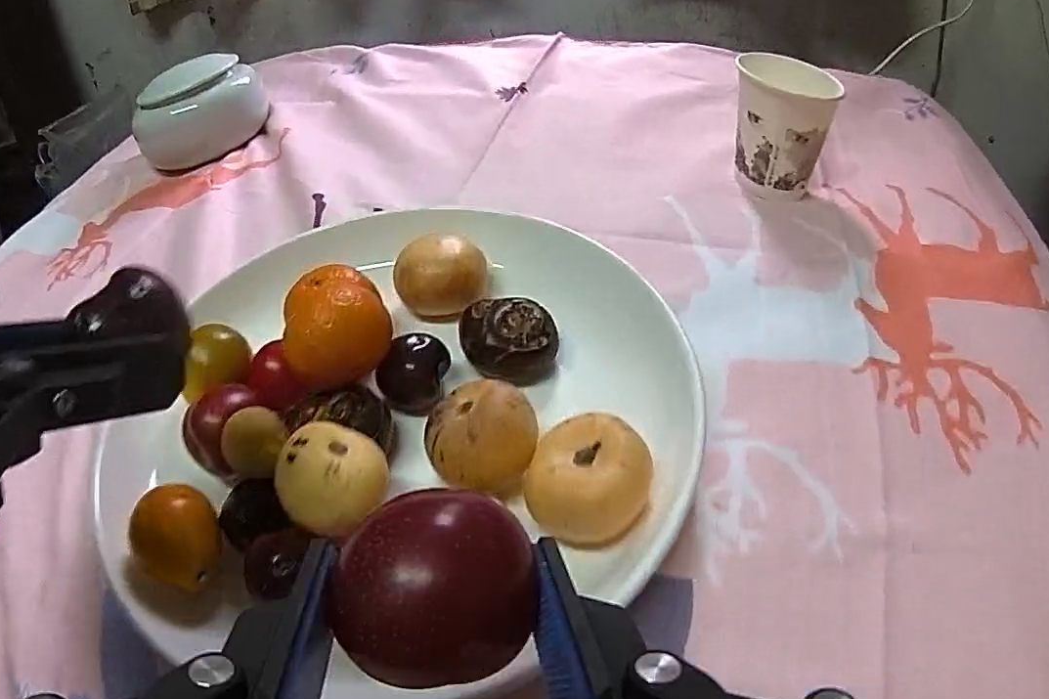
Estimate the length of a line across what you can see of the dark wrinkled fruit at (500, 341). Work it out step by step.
Actual size ~ 4.2 cm
Edges: (460, 341), (558, 341)
Apparent size = 558 - 460 = 98 px
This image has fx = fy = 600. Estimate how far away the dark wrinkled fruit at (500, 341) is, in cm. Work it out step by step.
Depth = focal length * actual size / apparent size = 600 * 4.2 / 98 = 25.7 cm
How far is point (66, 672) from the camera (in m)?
0.205
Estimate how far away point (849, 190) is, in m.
0.317
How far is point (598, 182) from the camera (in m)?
0.367
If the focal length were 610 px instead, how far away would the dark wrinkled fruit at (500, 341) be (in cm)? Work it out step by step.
Depth = focal length * actual size / apparent size = 610 * 4.2 / 98 = 26.1 cm
